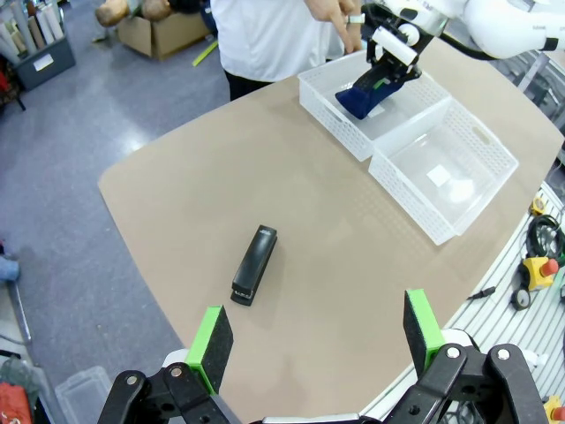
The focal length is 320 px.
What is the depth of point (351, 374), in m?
0.427
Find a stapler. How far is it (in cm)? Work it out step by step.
Position in the image: (254, 263)
Edges: (238, 302), (268, 227)
Apparent size = sqrt((268 - 238)^2 + (302 - 227)^2) = 81 px
Physical size: about 11.9 cm
Distance from the camera = focal length * physical size / apparent size = 320 * 11.9 / 81 = 47.0 cm
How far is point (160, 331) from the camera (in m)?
1.265
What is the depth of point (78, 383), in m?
1.090
